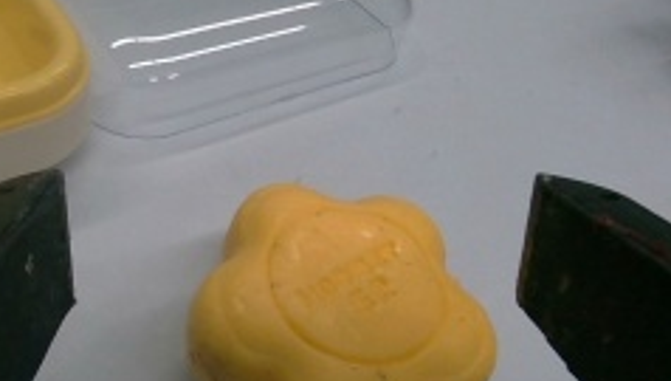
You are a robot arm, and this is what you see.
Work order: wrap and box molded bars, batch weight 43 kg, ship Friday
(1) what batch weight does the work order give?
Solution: The batch weight is 43 kg.
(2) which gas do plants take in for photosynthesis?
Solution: Carbon dioxide
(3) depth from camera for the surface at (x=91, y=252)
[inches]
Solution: 8.4 inches
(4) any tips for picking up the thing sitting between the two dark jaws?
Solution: Grip the sides gently, may be slippery
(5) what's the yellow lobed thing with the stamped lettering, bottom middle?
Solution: It looks like a flower-shaped bar of soap.
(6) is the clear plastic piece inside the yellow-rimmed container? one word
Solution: No
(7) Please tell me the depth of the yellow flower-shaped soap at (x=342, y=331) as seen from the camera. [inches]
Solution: 6.1 inches
